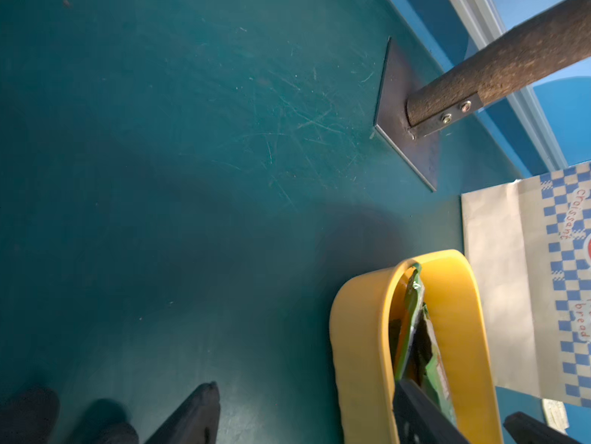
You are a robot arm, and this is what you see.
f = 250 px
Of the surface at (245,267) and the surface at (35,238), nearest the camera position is the surface at (35,238).
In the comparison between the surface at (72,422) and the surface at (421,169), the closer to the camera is the surface at (72,422).
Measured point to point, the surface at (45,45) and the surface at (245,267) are 5.5 inches apart.
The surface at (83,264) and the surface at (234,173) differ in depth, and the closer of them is the surface at (83,264).
